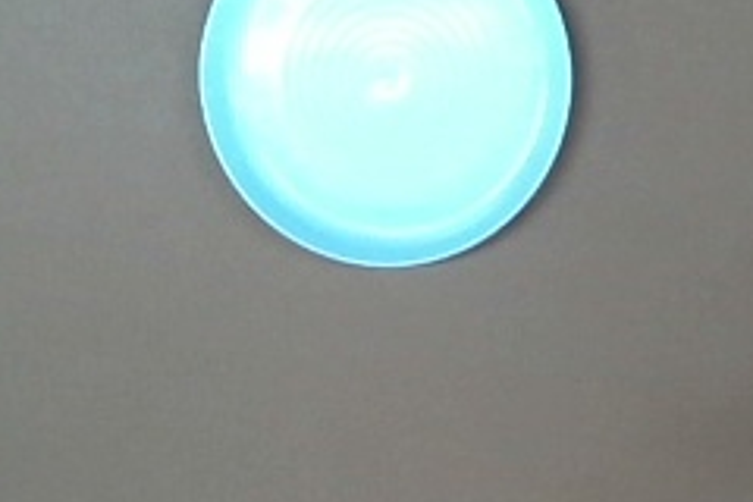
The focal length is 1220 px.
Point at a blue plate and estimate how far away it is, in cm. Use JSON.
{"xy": [384, 48], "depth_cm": 60.5}
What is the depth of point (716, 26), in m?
0.605
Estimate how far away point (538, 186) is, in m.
0.609
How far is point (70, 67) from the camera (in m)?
0.622
